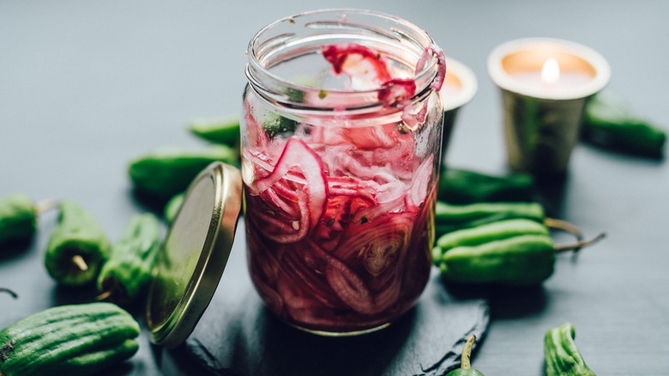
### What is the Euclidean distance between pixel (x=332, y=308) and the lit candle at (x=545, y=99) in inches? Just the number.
6.3

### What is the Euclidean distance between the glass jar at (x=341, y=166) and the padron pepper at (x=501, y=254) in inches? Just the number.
3.6

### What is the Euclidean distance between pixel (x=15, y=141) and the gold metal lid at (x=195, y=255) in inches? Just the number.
7.1

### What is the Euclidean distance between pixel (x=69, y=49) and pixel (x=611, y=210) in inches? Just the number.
13.3

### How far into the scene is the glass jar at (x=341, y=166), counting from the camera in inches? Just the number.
14.3

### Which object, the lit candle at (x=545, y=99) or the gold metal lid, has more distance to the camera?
lit candle

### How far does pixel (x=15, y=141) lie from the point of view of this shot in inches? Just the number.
20.1

